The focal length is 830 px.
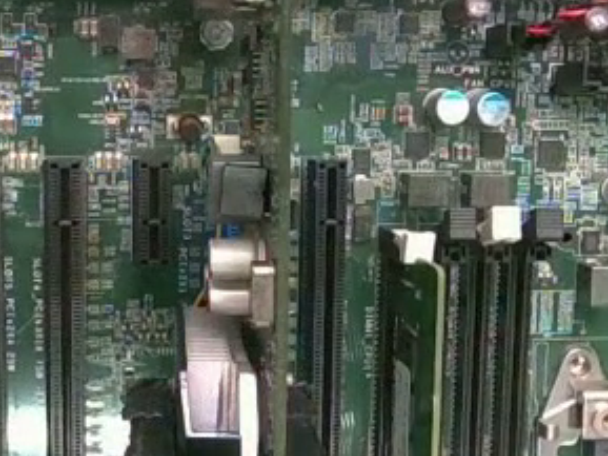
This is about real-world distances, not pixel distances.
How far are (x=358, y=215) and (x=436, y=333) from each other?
0.125 feet

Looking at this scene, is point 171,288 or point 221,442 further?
point 171,288

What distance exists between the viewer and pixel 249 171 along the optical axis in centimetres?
13.4

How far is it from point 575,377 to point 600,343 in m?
0.011

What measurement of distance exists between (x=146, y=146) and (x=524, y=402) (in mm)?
113

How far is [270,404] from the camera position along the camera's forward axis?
12.5cm

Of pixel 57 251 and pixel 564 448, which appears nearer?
pixel 57 251

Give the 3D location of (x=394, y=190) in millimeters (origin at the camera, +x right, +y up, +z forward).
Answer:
(21, 9, 208)

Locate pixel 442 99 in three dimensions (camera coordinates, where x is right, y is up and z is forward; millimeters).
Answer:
(32, 30, 198)

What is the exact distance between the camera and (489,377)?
0.218m

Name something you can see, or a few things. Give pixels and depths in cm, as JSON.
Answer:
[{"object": "green motherboard", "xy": [68, 74], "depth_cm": 18.7}, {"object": "gpu", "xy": [226, 394], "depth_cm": 12.8}]

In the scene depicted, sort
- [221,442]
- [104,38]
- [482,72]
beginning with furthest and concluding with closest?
[482,72] → [104,38] → [221,442]

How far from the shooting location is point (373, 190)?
0.206 meters

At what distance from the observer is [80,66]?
0.187 metres

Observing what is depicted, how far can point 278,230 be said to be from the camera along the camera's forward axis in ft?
0.419

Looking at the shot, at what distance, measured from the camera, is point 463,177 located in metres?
0.209

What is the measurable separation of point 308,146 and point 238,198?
69mm

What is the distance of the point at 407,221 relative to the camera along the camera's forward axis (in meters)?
0.210
